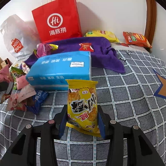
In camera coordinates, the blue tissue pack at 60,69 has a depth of 148 millimetres.
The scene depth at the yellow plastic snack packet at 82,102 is 87 millimetres.
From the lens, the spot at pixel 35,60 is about 289 millimetres away.
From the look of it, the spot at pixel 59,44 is 367 millimetres from the camera.
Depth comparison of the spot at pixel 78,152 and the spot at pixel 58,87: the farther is the spot at pixel 58,87.
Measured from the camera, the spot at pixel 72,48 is 325 millimetres away.
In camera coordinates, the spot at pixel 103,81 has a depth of 189 millimetres.
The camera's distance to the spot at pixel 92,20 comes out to 357 millimetres.
